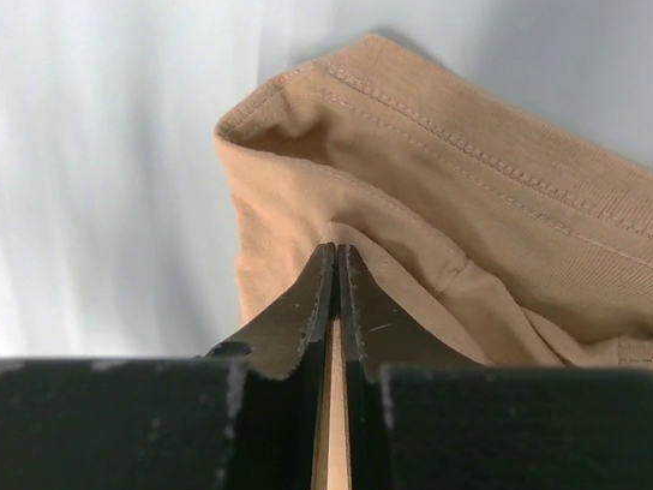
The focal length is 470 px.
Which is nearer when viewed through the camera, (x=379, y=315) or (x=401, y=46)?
(x=379, y=315)

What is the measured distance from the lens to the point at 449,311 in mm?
159

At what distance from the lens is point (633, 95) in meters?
0.133

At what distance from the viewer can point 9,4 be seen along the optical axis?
28.0 centimetres

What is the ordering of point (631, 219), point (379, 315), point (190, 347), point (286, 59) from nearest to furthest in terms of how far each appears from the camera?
point (379, 315) < point (631, 219) < point (286, 59) < point (190, 347)

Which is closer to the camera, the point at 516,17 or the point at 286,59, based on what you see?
the point at 516,17

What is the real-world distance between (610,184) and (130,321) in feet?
0.818

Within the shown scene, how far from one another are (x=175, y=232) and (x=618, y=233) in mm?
193

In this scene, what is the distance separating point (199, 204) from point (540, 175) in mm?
152

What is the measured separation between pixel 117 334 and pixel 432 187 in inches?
8.51

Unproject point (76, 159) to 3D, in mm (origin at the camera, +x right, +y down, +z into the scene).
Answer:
(-142, -48, 275)

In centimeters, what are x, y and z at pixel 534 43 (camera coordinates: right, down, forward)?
(6.4, -6.1, 14.3)

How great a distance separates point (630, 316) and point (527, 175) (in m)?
0.053

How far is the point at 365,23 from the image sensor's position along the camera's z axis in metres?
0.170

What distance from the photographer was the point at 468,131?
15.5cm

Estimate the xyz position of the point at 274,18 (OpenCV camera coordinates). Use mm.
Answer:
(-20, -88, 189)

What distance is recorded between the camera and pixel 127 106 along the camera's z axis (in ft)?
0.798

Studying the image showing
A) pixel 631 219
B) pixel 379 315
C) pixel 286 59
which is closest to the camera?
pixel 379 315

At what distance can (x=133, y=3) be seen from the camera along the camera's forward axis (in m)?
0.227

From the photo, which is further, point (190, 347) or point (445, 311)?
point (190, 347)

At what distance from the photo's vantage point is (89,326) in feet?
0.984

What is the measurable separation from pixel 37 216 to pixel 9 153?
0.047m

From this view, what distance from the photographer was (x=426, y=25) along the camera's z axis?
0.159 meters
